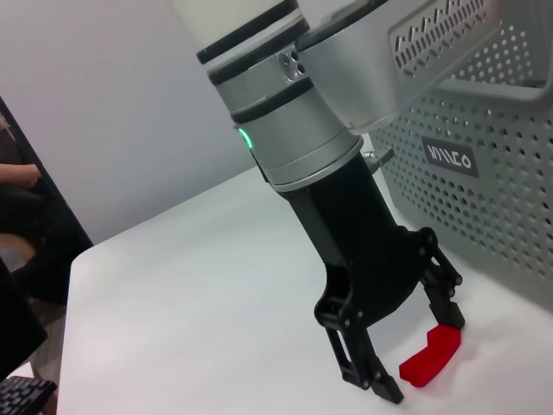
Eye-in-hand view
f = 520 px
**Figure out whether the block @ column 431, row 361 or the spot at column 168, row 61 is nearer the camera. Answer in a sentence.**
Of the spot at column 168, row 61 and the block @ column 431, row 361, the lower depth value goes to the block @ column 431, row 361.

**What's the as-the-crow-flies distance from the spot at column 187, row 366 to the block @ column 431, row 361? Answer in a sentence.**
Measured in 3D, the distance from the spot at column 187, row 366 to the block @ column 431, row 361 is 200 mm.

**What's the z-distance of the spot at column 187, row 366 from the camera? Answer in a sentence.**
Seen from the camera, the spot at column 187, row 366 lies at a depth of 429 mm.

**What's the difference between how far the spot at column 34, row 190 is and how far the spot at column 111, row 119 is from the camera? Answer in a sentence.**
Measured from the camera, the spot at column 34, row 190 sits behind the spot at column 111, row 119 by 1326 mm.

